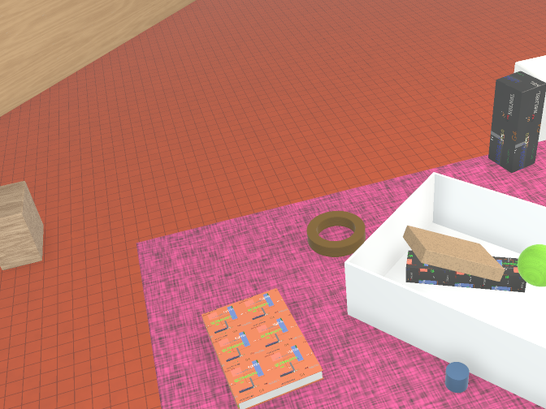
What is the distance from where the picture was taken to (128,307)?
2.145m

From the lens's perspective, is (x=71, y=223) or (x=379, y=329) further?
(x=71, y=223)

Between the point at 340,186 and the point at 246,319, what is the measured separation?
1.521m

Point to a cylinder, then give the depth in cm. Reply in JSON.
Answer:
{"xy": [457, 376], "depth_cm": 93.7}

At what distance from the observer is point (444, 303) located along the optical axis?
935 mm

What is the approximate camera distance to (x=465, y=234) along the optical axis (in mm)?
1229

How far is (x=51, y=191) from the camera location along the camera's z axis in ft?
9.079

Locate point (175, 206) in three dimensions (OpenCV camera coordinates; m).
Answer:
(-0.383, 0.008, 2.574)

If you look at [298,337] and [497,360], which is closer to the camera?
[497,360]

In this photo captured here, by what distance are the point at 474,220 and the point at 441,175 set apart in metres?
0.105

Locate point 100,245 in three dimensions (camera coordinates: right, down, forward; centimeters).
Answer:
(-63.9, 15.2, 242.8)

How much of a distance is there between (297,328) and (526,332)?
1.213 feet

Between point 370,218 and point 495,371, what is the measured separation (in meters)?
0.448

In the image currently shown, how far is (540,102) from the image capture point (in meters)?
1.303

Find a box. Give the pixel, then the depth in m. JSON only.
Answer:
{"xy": [516, 120], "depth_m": 1.306}

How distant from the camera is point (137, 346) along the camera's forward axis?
2001 millimetres

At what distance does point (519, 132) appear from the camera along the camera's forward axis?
1.320 meters

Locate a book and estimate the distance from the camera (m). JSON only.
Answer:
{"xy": [261, 349], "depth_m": 1.038}

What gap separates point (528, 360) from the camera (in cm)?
88.2
